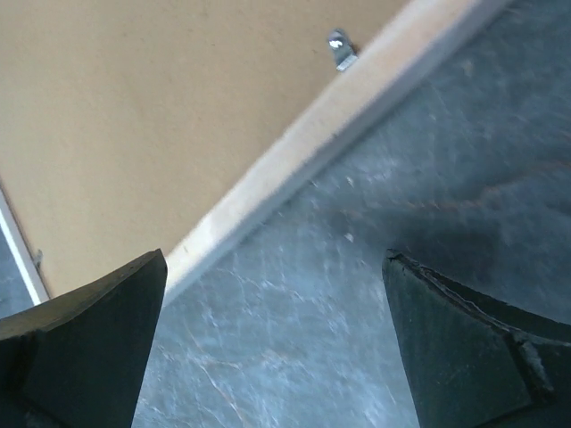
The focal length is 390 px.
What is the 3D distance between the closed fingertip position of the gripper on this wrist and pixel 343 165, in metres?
0.05

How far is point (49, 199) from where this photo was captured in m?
0.32

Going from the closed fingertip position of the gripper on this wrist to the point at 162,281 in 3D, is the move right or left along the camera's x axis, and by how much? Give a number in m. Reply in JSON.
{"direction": "left", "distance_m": 0.042}

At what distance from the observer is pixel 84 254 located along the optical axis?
0.29m

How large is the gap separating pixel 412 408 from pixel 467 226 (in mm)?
80

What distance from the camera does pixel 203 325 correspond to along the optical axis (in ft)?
0.75

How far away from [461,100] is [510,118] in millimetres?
16

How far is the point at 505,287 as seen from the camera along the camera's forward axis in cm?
13.0

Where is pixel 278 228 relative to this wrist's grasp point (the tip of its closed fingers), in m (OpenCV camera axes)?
(0.002, -0.010, 0.033)

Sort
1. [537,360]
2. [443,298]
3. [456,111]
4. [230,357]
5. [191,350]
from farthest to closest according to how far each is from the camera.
[191,350], [230,357], [456,111], [443,298], [537,360]

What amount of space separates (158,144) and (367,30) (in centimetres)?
13.6

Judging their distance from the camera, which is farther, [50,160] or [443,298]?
[50,160]

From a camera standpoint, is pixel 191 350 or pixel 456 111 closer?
pixel 456 111

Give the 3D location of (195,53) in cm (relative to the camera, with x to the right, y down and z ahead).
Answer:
(-4.6, -8.2, 19.5)

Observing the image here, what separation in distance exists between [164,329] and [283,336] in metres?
0.10

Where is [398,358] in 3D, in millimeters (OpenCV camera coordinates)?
(46, 59, 158)

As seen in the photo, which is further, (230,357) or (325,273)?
(230,357)

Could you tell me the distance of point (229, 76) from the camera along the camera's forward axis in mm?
185

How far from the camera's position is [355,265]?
16.2 centimetres

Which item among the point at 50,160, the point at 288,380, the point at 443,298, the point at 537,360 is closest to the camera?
the point at 537,360

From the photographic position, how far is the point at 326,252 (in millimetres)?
169

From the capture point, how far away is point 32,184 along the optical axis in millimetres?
333

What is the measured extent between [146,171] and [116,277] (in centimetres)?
13.7

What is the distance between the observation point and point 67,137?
285 mm

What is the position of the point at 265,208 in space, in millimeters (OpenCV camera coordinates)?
(-10, -3, 185)

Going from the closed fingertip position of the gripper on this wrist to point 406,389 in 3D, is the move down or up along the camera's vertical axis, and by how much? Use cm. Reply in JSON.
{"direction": "down", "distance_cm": 5.5}

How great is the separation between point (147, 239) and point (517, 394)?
22.0 cm
